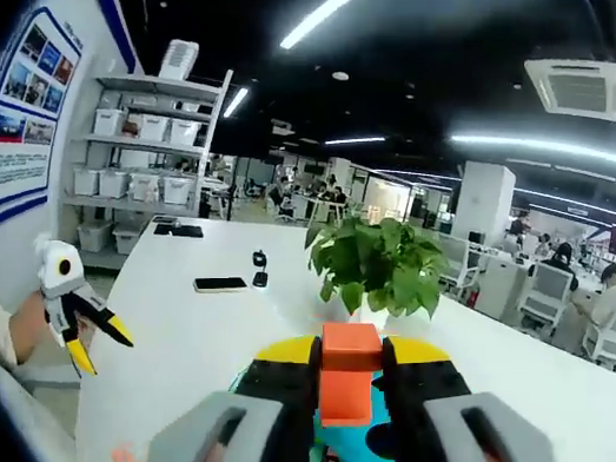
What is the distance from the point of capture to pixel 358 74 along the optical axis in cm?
281.1

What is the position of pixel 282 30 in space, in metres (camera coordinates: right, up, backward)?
(-0.391, 2.253, -2.110)

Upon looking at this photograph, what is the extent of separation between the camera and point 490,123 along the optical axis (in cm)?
265.5

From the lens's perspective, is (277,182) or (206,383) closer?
(206,383)

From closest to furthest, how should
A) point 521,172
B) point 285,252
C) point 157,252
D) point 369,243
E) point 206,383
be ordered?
point 206,383 < point 369,243 < point 157,252 < point 285,252 < point 521,172

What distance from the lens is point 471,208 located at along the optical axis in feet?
14.99

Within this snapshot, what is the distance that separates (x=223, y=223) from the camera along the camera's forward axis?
1627mm

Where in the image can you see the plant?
(376, 263)

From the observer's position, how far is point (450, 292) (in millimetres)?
2652

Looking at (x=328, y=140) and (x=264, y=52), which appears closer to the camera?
(x=264, y=52)

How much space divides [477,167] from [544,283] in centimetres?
392.3

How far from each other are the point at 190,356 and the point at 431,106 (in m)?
3.90

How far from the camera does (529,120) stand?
6.610ft

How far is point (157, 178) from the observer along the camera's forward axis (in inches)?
76.41

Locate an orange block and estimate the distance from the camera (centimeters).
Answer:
[350,375], 12.1 centimeters

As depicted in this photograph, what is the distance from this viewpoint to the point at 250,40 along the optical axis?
2392 mm

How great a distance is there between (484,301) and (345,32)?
11.551 ft

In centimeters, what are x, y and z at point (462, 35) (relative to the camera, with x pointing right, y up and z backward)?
(128.1, 174.8, -134.3)

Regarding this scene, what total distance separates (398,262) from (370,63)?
290.6cm
